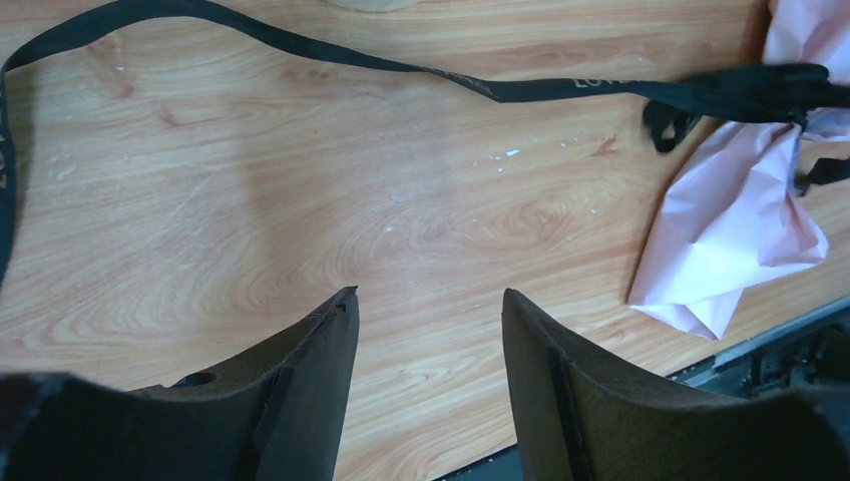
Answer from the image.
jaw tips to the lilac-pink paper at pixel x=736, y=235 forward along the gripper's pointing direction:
104 mm.
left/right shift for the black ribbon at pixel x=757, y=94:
Right 214 mm.
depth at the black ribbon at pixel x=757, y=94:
281 mm.
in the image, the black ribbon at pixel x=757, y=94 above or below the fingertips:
Above.
